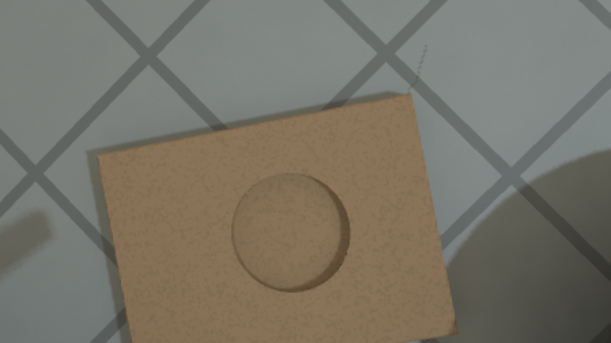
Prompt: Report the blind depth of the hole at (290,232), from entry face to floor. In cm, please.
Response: 0.4 cm.

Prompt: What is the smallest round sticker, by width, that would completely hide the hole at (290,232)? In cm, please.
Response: 3.3 cm.

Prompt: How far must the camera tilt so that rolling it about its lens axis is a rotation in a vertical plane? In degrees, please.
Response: 85°.

